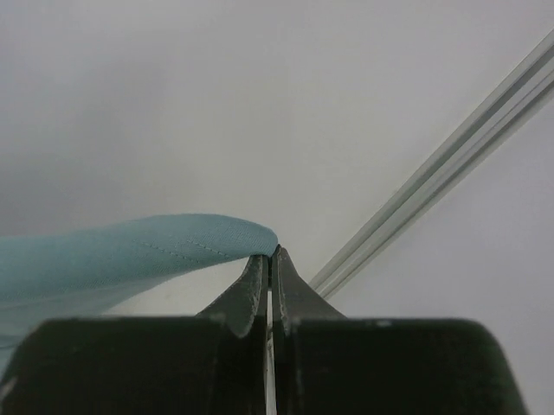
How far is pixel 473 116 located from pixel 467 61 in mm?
59

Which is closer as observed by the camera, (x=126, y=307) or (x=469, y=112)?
(x=469, y=112)

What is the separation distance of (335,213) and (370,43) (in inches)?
7.79

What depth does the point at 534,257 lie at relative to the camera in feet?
0.910

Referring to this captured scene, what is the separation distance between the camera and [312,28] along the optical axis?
254mm

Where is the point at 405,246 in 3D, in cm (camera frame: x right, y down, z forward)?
(15.5, 4.6, 40.1)

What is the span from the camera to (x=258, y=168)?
13.45 inches

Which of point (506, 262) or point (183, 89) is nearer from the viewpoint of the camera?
point (183, 89)

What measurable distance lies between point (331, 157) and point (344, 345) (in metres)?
0.325

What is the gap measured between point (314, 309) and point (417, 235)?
34.4 cm

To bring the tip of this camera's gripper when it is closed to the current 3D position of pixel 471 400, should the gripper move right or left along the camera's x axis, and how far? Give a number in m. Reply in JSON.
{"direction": "right", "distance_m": 0.019}

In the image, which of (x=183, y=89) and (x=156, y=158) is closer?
(x=183, y=89)

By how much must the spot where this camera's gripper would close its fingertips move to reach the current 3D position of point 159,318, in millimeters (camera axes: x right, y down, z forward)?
(-10, -9, -114)

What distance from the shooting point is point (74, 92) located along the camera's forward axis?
25.5cm

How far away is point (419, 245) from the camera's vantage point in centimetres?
38.3

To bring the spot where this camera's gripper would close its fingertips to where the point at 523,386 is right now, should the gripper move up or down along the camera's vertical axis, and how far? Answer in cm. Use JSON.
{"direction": "down", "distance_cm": 12.3}

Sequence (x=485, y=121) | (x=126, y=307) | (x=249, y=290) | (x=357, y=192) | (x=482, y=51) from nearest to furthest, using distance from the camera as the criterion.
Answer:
1. (x=249, y=290)
2. (x=482, y=51)
3. (x=485, y=121)
4. (x=357, y=192)
5. (x=126, y=307)

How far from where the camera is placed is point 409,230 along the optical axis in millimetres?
400

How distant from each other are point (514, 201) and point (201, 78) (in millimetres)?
291

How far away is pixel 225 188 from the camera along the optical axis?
35.5 cm

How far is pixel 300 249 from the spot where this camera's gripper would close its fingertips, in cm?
31.8

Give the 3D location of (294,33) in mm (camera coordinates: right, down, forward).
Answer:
(14, -131, 252)

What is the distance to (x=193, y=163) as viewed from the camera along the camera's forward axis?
32.4cm

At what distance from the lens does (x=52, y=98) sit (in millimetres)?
256

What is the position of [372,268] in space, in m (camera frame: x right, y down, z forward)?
(0.128, 0.079, 0.445)

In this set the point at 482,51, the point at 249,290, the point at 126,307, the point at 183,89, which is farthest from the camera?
the point at 126,307

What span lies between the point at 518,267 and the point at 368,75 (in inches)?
8.24
